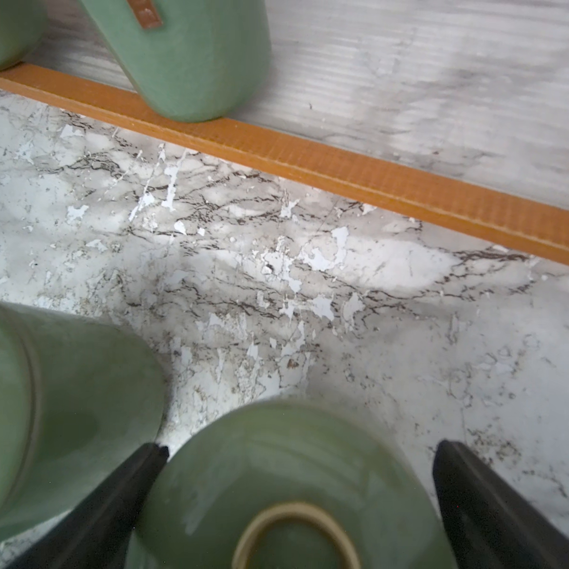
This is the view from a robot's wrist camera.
Query: If the gripper slid straight sideways into the straddled green canister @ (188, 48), which side of the straddled green canister, as the camera sees it, would not take the hit, left or right?
Result: Left
Query: Sideways bump of the straddled green canister with the gripper: trailing edge is left or right, camera view?
Result: Right
